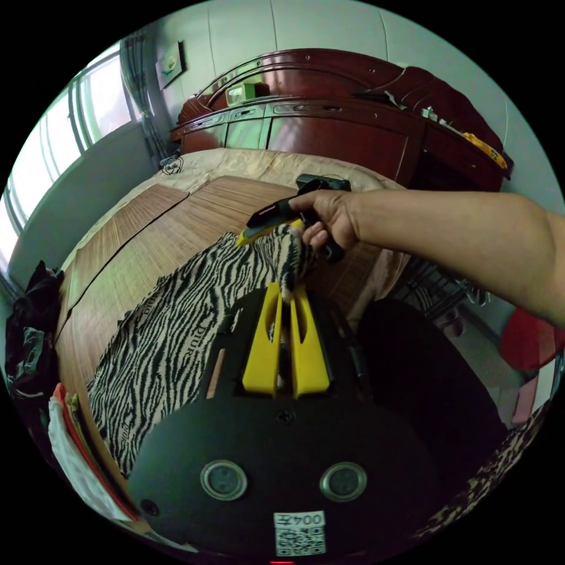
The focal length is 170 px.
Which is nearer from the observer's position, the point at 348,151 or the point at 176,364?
the point at 176,364

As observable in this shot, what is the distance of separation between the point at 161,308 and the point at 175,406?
10.57 inches

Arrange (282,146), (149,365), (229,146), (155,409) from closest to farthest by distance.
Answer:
(155,409), (149,365), (282,146), (229,146)

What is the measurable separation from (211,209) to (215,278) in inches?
17.94

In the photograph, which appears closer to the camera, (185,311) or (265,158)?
(185,311)

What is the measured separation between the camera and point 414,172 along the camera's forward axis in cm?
52.8

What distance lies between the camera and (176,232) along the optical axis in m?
0.62

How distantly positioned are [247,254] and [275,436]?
46.3 cm

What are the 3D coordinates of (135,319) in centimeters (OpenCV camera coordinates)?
(-43.0, 8.9, 36.2)

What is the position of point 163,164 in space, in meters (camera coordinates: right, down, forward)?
(-1.509, -1.554, 1.412)

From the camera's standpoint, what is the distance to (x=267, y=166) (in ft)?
2.66

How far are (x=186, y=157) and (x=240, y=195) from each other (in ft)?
3.88

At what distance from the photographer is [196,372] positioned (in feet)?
0.98

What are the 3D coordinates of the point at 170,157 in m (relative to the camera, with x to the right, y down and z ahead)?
(-1.407, -1.619, 1.385)

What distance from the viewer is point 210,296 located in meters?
0.40

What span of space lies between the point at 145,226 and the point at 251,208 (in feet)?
2.02

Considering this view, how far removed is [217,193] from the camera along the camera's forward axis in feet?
2.52

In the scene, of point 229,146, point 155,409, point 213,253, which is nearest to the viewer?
point 155,409

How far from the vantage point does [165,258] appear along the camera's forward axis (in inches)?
21.36

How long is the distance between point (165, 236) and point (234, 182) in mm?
499

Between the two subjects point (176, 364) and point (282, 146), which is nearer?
point (176, 364)

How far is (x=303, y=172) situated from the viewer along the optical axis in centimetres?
72.9

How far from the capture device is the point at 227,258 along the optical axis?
1.544ft
